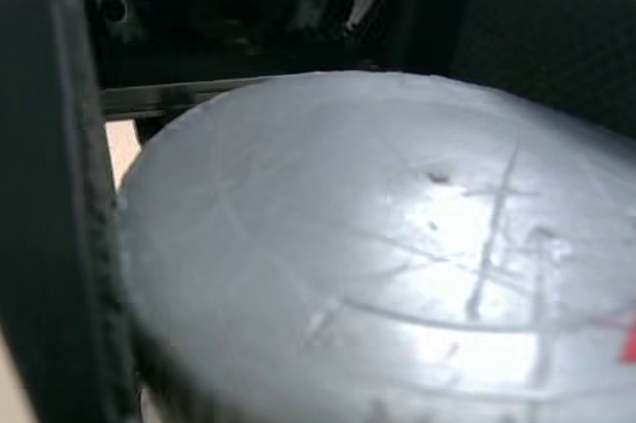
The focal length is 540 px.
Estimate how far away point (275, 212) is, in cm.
6.1
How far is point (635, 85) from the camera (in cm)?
6.4
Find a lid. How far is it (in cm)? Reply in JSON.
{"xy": [386, 270], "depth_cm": 5.6}
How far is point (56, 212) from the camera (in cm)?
5.1
